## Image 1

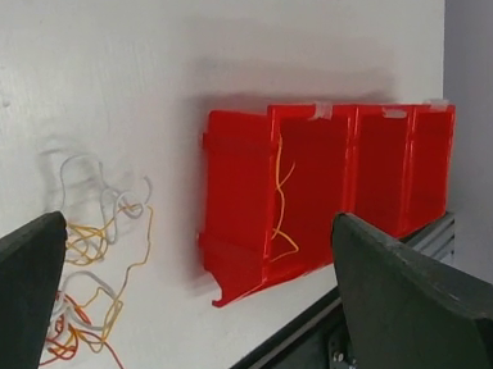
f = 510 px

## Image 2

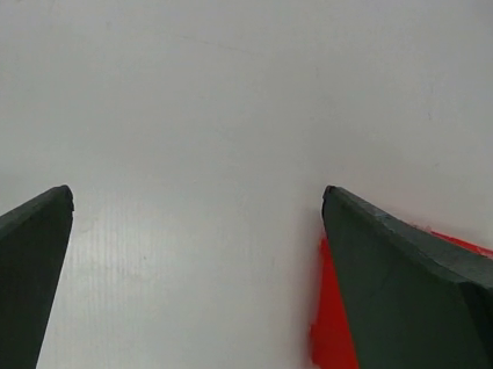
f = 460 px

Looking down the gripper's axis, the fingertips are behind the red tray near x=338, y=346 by 4.5 centimetres.
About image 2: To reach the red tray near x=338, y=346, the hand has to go right.
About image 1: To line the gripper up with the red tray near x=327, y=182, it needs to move 12.1 centimetres to the right.
